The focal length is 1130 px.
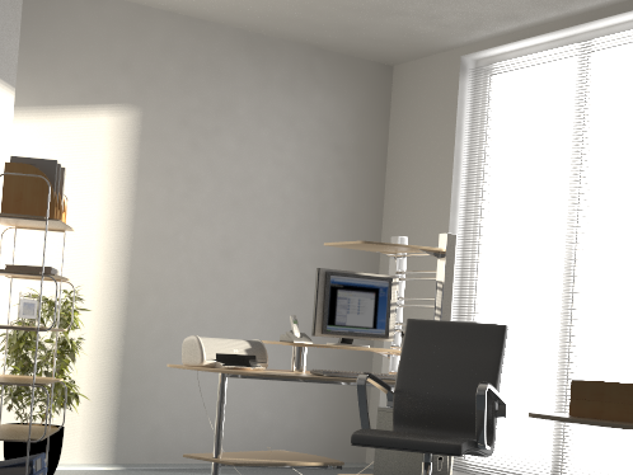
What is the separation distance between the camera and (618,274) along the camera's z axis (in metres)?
6.57

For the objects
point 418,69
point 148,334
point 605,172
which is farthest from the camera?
point 418,69

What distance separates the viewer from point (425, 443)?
180 inches

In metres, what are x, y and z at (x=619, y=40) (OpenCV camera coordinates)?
(1.79, -1.17, 6.65)

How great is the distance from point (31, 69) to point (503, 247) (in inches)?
125

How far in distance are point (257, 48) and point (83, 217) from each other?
1.73m

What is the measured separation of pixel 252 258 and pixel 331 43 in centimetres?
161

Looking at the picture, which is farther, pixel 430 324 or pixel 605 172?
pixel 605 172

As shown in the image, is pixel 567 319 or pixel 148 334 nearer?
pixel 567 319

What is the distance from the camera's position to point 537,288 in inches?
275

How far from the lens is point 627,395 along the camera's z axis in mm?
3424

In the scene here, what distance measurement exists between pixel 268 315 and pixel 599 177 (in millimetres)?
2473

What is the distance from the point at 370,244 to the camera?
6.21 meters

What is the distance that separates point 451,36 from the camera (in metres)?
7.55

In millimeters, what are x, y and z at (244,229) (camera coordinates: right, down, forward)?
(-488, -54, 7769)

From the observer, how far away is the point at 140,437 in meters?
7.31

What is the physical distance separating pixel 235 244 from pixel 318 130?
1062 mm

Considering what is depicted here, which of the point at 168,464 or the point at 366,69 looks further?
the point at 366,69

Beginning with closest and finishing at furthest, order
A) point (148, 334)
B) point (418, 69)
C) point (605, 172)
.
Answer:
point (605, 172), point (148, 334), point (418, 69)

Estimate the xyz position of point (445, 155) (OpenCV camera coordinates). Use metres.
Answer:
(0.90, -0.57, 7.82)

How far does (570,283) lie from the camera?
6866 mm

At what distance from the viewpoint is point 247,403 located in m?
7.73

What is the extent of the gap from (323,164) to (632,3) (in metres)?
2.55
